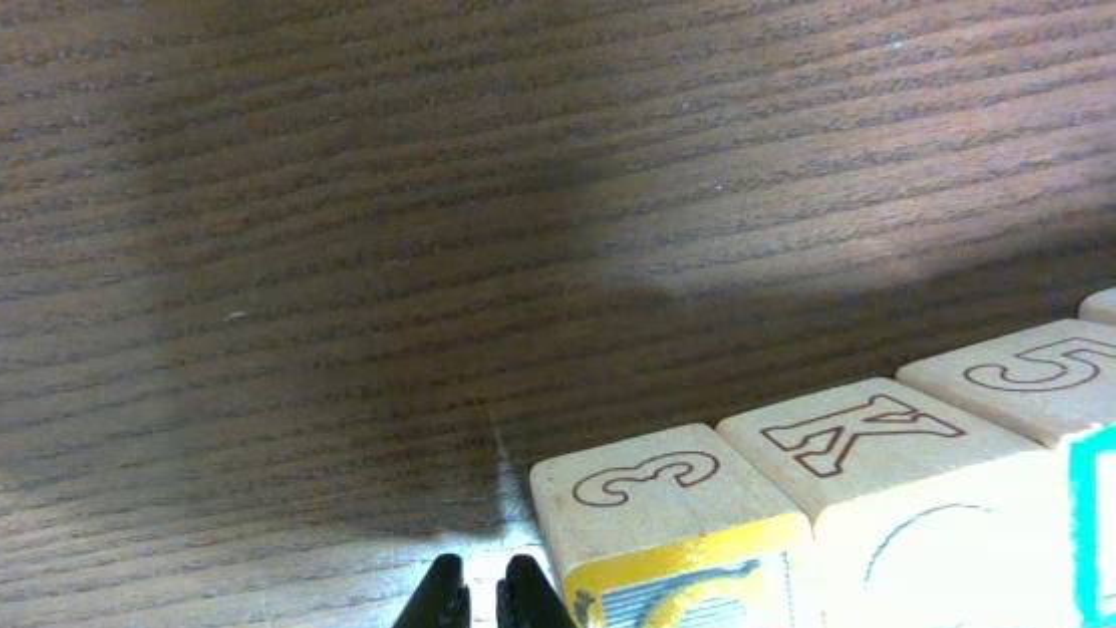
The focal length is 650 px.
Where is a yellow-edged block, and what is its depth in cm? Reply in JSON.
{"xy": [677, 532], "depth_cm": 7.3}
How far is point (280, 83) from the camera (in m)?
0.087
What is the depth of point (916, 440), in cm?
7.9
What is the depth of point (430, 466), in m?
0.103
